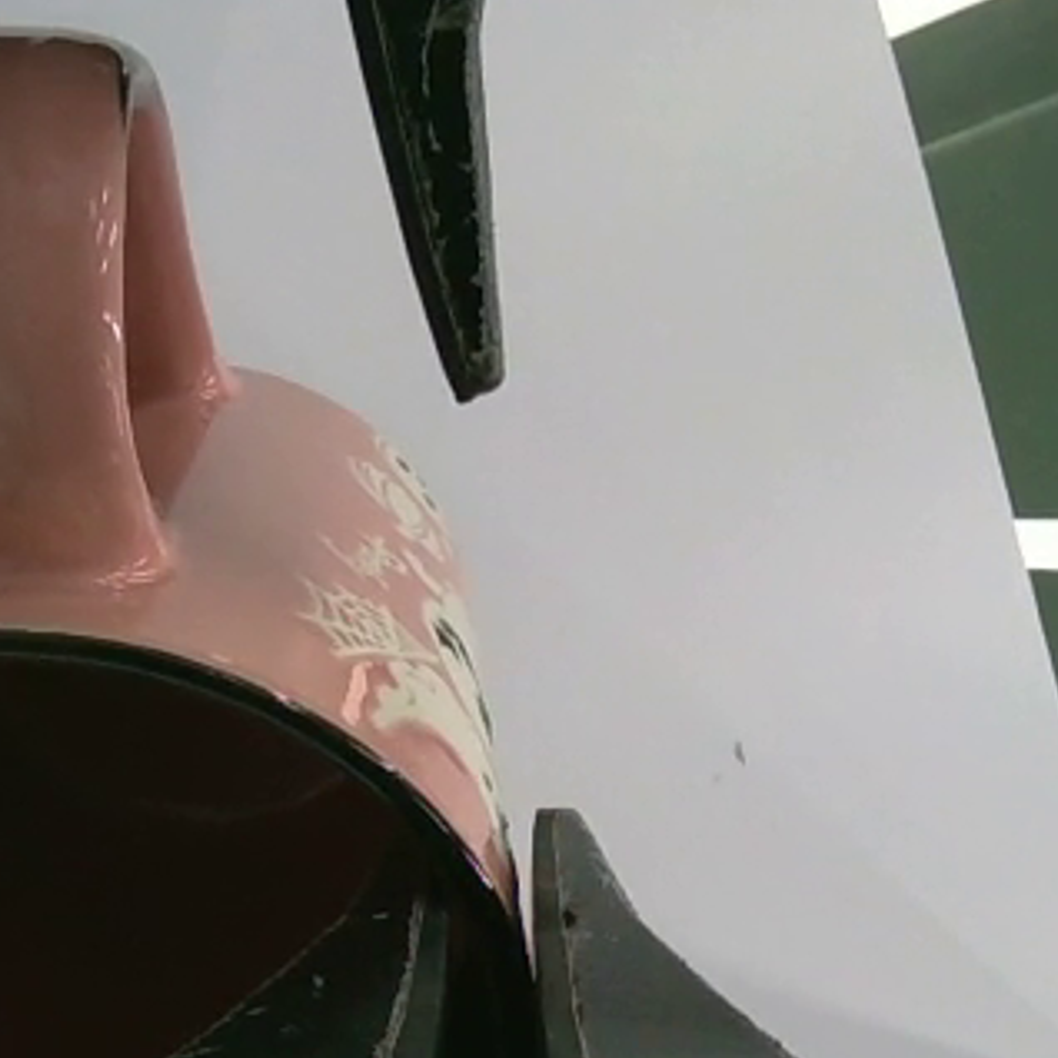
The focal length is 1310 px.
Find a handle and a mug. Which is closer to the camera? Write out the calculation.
Handle: at (54, 384), depth ≈ 10.0 cm
Mug: at (114, 723), depth ≈ 17.3 cm
Depths: 10.0 < 17.3
Closer to the camera: handle
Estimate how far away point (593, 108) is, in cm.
65.9
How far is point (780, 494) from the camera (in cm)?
74.0
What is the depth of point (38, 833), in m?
0.168
